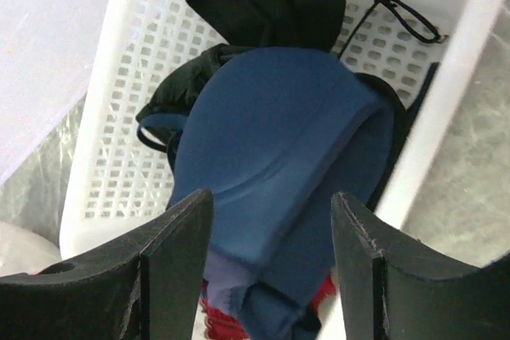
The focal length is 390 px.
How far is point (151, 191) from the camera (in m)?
0.375
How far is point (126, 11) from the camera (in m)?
0.300
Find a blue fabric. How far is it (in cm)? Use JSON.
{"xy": [286, 139], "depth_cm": 20.7}
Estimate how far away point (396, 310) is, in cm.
6.1
